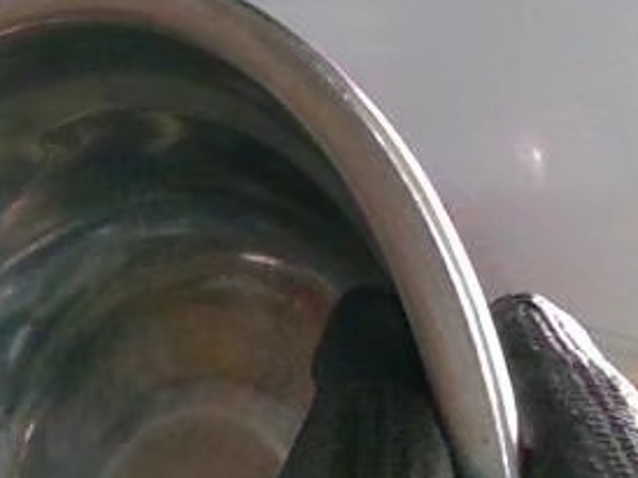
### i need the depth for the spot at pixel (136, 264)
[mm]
150 mm

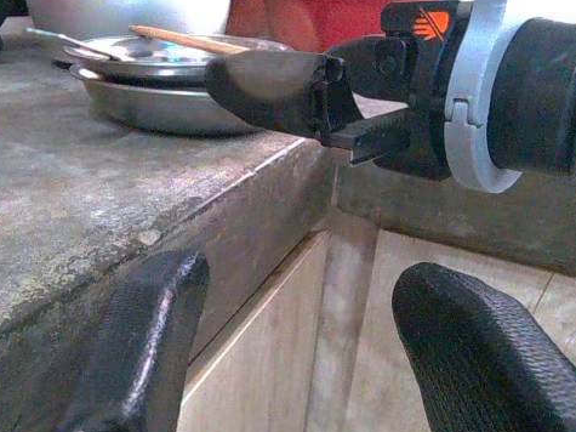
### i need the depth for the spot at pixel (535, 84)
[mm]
138 mm

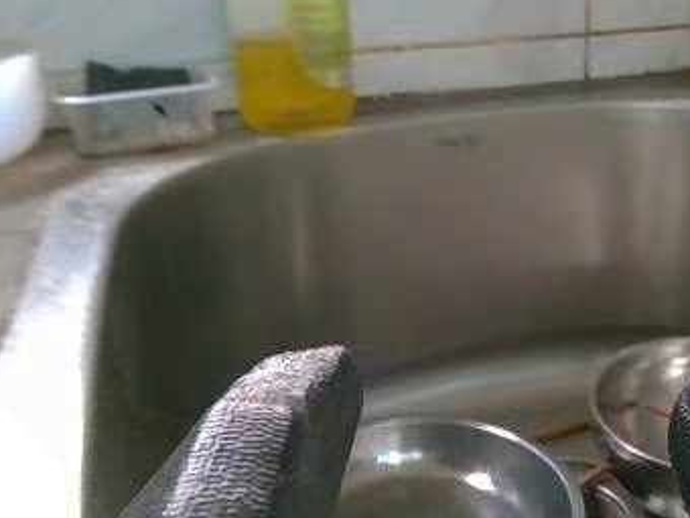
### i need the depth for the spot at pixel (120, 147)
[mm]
464 mm

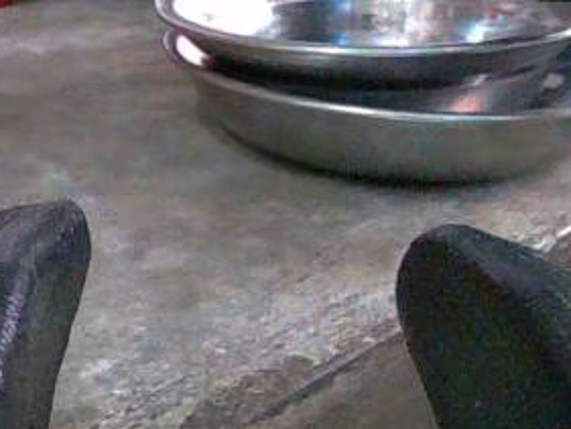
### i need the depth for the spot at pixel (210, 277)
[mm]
199 mm

